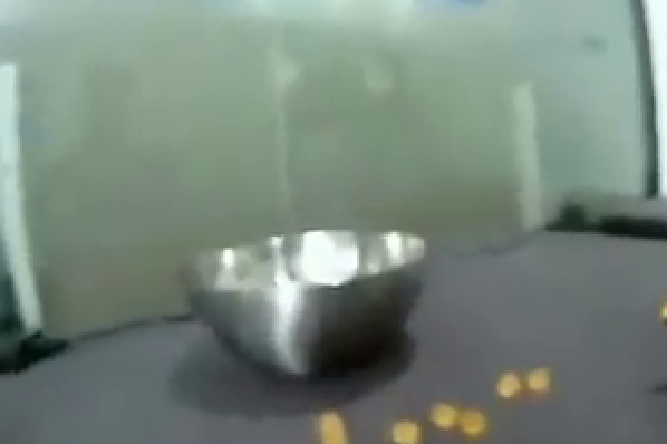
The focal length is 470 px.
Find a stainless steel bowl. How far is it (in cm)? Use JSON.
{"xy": [315, 302], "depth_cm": 28.6}
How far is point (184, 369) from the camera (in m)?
0.375
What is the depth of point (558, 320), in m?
0.430
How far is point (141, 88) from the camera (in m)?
0.551
